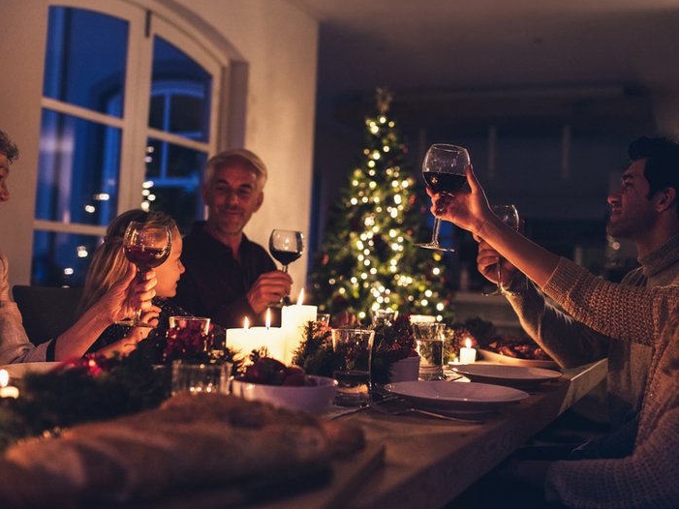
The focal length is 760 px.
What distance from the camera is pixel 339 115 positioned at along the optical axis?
26.3ft

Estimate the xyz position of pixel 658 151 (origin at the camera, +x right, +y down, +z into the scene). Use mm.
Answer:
(941, -305, 2259)

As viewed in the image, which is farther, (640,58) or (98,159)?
(640,58)

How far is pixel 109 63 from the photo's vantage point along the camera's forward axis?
4.14 metres

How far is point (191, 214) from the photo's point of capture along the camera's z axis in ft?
16.2

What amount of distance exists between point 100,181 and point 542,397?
3.05 metres

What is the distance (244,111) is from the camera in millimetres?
5065

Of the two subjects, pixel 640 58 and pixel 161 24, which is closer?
pixel 161 24

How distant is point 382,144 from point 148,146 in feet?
6.15

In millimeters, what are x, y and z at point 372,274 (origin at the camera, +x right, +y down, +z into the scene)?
(234, 141, 5431)

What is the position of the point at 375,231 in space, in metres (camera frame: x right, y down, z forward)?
(0.26, -0.16, 5.49)

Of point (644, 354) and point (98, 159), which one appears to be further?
point (98, 159)

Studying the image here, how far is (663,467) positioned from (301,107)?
484cm

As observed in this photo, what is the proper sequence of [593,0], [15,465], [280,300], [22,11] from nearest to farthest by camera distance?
[15,465] < [280,300] < [22,11] < [593,0]

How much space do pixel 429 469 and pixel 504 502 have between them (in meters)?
0.68

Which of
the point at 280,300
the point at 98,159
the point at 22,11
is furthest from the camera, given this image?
the point at 98,159

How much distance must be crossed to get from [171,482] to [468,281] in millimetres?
8026

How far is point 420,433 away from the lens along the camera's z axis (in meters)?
1.26

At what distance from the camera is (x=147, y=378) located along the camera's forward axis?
3.61 feet

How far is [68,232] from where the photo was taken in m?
3.87

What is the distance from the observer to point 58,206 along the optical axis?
382cm

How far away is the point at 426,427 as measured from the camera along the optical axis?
132cm

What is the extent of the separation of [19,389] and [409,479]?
20.0 inches
